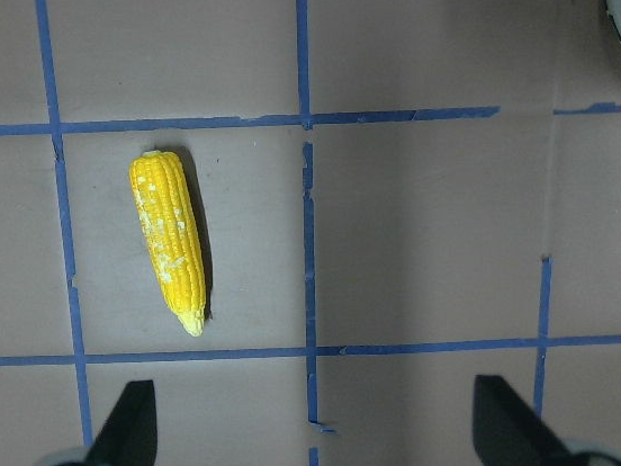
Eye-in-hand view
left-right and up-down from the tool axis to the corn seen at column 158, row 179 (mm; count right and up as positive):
-113, 44
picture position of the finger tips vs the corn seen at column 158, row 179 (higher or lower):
lower
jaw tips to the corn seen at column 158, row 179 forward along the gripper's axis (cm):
30
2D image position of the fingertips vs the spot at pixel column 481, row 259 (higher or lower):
lower
